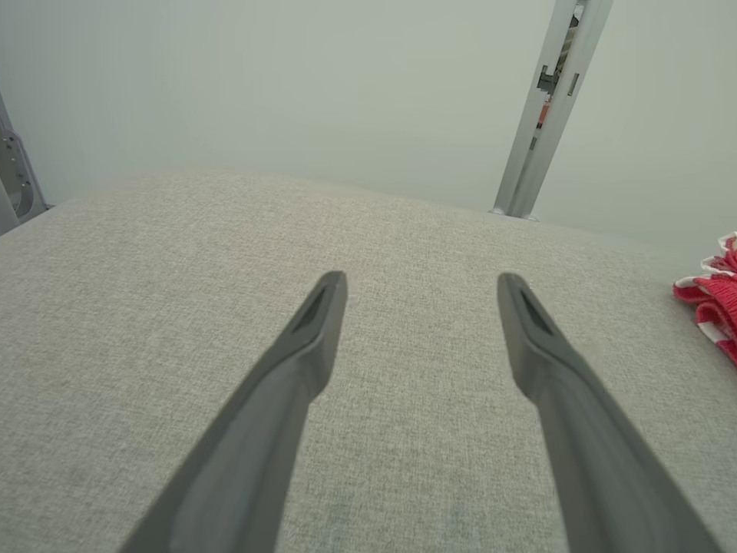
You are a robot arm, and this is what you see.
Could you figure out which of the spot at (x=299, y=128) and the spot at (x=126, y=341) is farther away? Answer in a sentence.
It's the spot at (x=299, y=128).
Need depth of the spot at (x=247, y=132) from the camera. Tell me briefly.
Depth: 713 millimeters.
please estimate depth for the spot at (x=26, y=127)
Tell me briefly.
About 781 millimeters.
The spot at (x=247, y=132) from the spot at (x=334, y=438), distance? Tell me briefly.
~667 millimeters
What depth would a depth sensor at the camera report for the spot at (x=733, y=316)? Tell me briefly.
225 millimeters, roughly.
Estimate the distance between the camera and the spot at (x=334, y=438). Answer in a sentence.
It's roughly 183 millimeters from the lens.
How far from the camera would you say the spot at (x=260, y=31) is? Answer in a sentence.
I'd estimate 609 millimeters.
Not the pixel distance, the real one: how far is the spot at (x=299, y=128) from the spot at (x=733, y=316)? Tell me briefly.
Roughly 668 millimeters.
